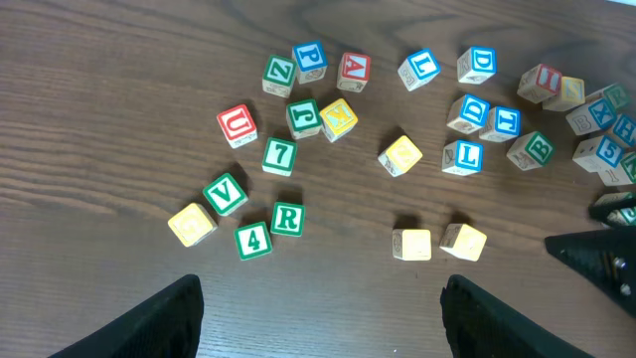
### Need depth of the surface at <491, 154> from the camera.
38.4 centimeters

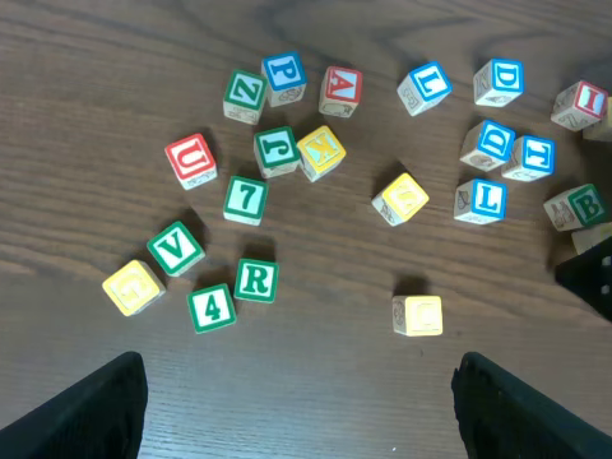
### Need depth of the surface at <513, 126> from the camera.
39.8 centimeters

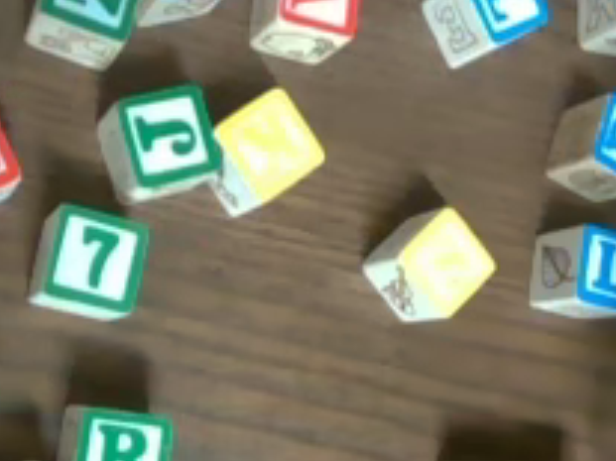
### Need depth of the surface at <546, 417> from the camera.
40.0 centimeters

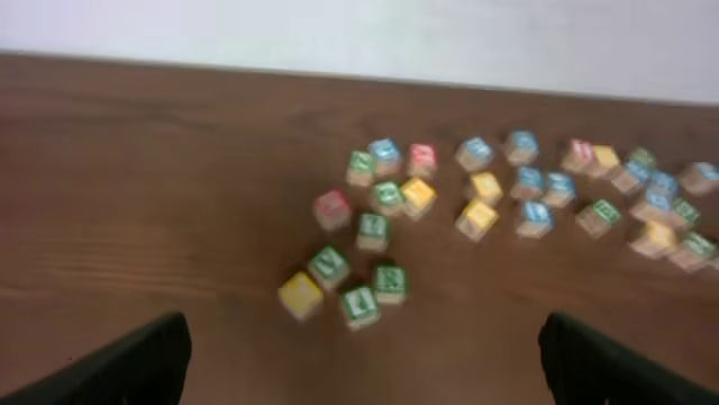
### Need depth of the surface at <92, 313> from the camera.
34.9 centimeters

